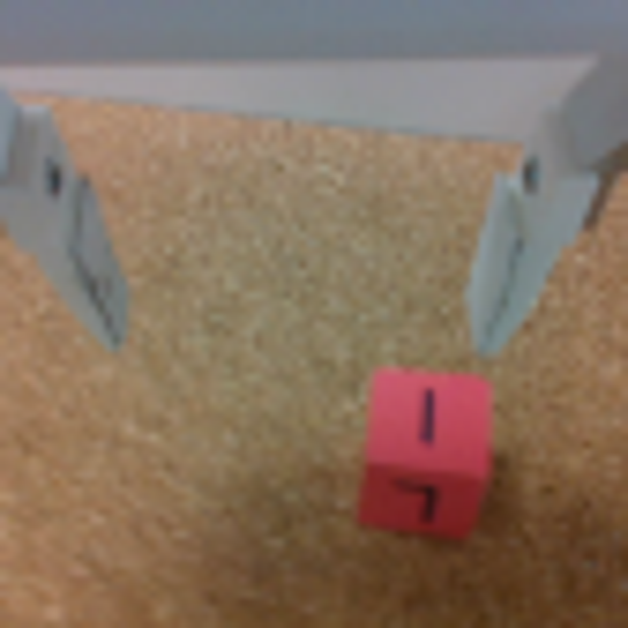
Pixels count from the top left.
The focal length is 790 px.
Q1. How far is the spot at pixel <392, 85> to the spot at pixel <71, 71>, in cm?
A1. ~15.6 cm

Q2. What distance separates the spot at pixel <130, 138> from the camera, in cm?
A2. ~37.2 cm

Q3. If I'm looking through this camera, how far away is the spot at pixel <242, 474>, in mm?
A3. ~253 mm

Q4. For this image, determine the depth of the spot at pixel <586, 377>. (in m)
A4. ~0.282 m

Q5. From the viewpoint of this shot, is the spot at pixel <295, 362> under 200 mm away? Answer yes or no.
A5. No

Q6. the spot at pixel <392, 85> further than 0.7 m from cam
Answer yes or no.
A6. No

